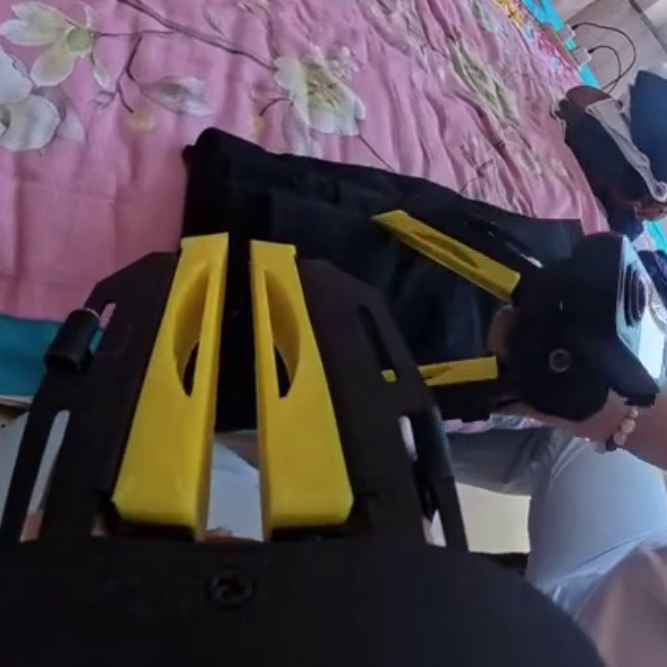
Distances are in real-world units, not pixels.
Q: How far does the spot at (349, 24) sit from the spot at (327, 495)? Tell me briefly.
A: Best guess: 54.5cm.
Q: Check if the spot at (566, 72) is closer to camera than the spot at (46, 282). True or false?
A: false
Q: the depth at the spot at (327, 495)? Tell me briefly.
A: 7.0cm.
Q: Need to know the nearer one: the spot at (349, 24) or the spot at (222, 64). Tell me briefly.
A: Should be the spot at (222, 64).
